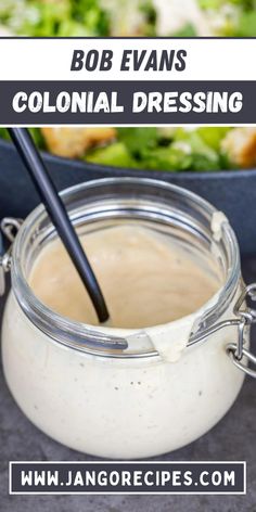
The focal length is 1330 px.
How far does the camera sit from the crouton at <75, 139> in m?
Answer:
0.663 m
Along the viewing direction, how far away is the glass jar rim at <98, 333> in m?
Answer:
0.521 m
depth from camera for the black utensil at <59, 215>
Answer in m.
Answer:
0.539 m
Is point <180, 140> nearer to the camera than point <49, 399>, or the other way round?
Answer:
point <49, 399>
